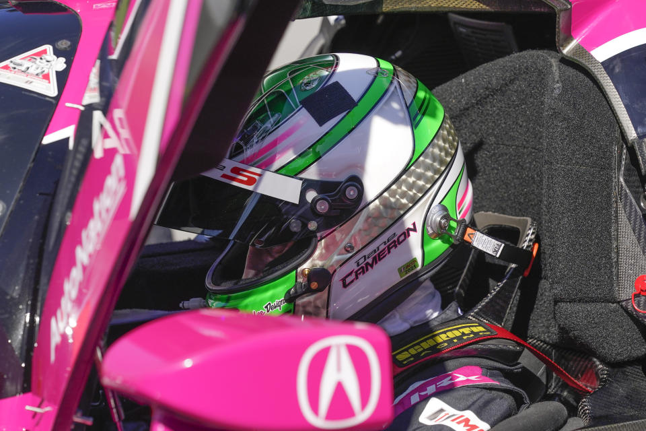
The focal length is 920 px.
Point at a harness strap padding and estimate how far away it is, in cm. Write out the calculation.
Location: (463, 339)
Edges: (393, 345), (591, 391)
Size in pixels = √((591 − 393)² + (391 − 345)²) = 203 px
Real size ≈ 23.3 cm
Depth = focal length × real size / size in pixels = 920 × 23.3 / 203 = 105.6 cm
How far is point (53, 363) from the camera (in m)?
0.779
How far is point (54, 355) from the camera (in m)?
0.778
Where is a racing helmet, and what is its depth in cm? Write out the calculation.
Location: (329, 191)
Edges: (208, 280), (442, 108)
Size in pixels = √((442 − 208)² + (280 − 108)²) = 290 px
Real size ≈ 32.7 cm
Depth = focal length × real size / size in pixels = 920 × 32.7 / 290 = 103.7 cm
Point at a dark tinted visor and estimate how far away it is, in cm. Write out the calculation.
Location: (259, 210)
Edges: (160, 212), (360, 204)
Size in pixels = √((360 − 160)² + (212 − 204)²) = 200 px
Real size ≈ 22.0 cm
Depth = focal length × real size / size in pixels = 920 × 22.0 / 200 = 101.2 cm
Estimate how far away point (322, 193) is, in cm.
101.3
